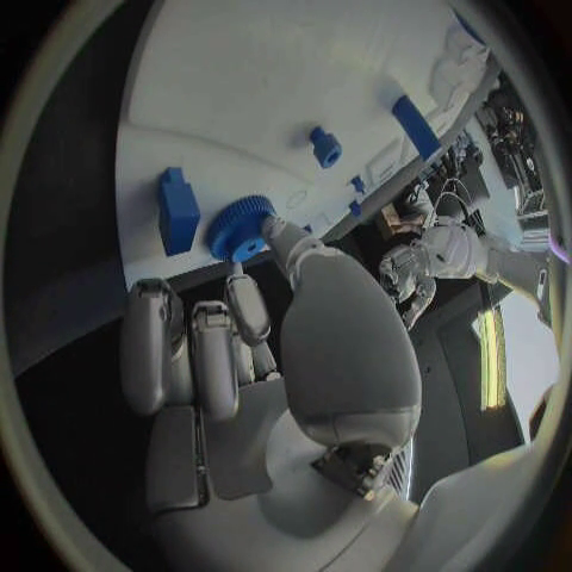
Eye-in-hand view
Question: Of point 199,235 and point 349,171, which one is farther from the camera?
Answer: point 349,171

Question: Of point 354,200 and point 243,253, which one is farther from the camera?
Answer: point 354,200

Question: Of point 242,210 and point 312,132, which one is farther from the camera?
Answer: point 242,210

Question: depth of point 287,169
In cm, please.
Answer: approximately 9.4 cm

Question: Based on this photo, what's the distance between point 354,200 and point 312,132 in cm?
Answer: approximately 25.2 cm

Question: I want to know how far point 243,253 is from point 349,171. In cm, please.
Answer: approximately 13.8 cm

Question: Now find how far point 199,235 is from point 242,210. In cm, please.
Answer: approximately 3.6 cm

